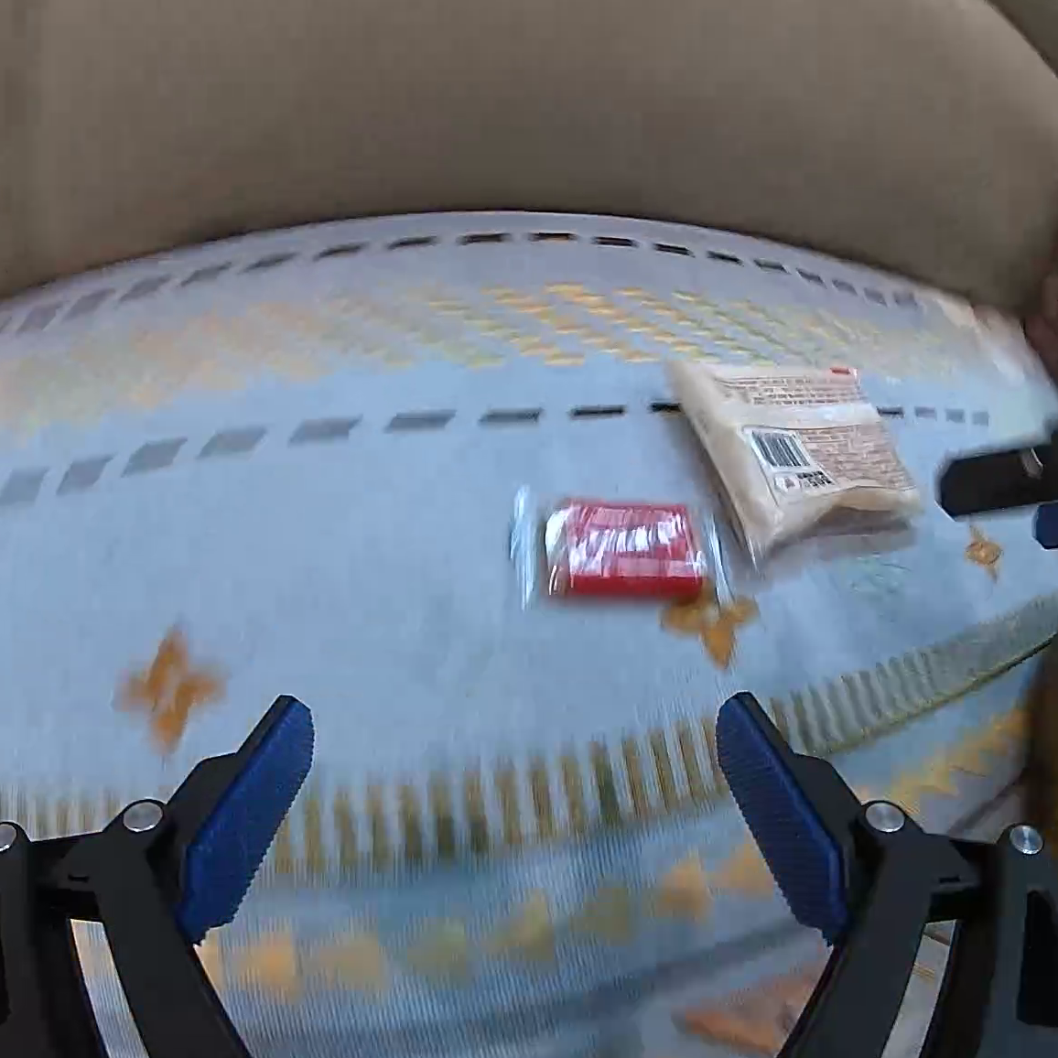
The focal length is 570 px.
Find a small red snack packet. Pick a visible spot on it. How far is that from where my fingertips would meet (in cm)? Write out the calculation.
Where the fingertips would meet: at (508, 700), depth ≈ 13.1 cm
Small red snack packet: at (603, 549), depth ≈ 19.6 cm
Ahead = object depth - fingertip depth = 19.6 - 13.1 = 6.5 cm
Right of the fingertips ≈ 3.3 cm
Down from the fingertips ≈ -3.6 cm
Distance = √(ahead² + right² + down²) = √(6.5² + 3.3² + (-3.6)²) = 8.1 cm
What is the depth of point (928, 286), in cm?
38.4
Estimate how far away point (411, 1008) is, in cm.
12.6
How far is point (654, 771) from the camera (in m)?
0.171
